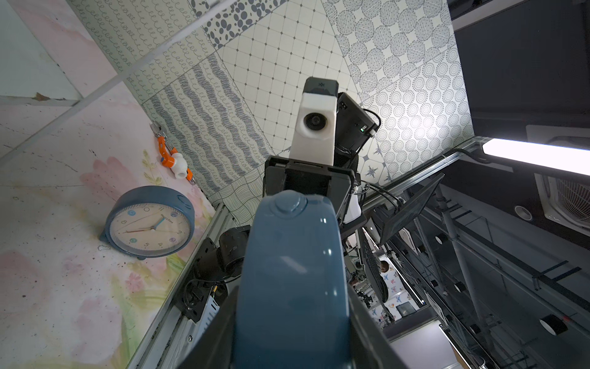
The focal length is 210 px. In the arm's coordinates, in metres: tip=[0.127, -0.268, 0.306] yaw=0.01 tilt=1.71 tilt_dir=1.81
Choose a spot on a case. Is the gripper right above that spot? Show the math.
Case: at (293, 281)
Spot straight below the gripper: below the picture
Gap right in the picture ≈ -0.016 m
Gap up in the picture ≈ -0.017 m (measured parallel to the ground, though from here the point appears above the landing spot)
Picture right, in the arm's axes = (cos(yaw), sin(yaw)) = (cos(0.01), sin(0.01)) = (1.000, 0.010)
Picture up, in the arm's axes = (-sin(yaw), cos(yaw)) = (-0.010, 1.000)
Move = gap right × picture right + gap up × picture up = -0.016 × (1.000, 0.010) + (-0.017) × (-0.010, 1.000) = (-0.016, -0.017) m
Goal = tip + move = (0.127, -0.268) + (-0.016, -0.017) = (0.111, -0.285) m
Length of the move = √((-0.016)² + (-0.017)²) = 0.023 m
Lined up (within 0.02 m)? 0.023 ≥ 0.02, so no
